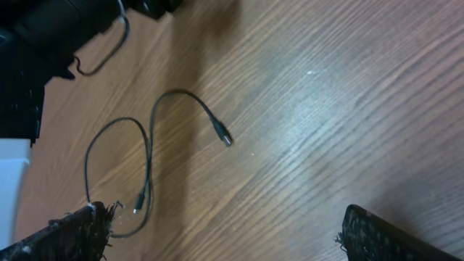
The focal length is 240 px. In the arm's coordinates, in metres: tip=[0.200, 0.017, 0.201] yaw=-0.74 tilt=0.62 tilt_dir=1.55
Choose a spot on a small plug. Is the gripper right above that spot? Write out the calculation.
Small plug: pixel (221, 130)
Where the gripper would land: (304, 162)
Error right in the image ≈ -0.112 m
Error up in the image ≈ 0.038 m
Image right, in the arm's axes = (cos(yaw), sin(yaw)) = (cos(-0.74), sin(-0.74)) = (0.738, -0.674)
Image up, in the arm's axes = (-sin(yaw), cos(yaw)) = (0.674, 0.738)
Move = error right * image right + error up * image up = -0.112 * (0.738, -0.674) + 0.038 * (0.674, 0.738) = (-0.057, 0.104) m
Goal = tip + move = (0.200, 0.017) + (-0.057, 0.104) = (0.143, 0.121) m
Distance to move = sqrt((-0.057)^2 + 0.104^2) = 0.119 m
Lined up (within 0.02 m)? 0.119 >= 0.02, so no
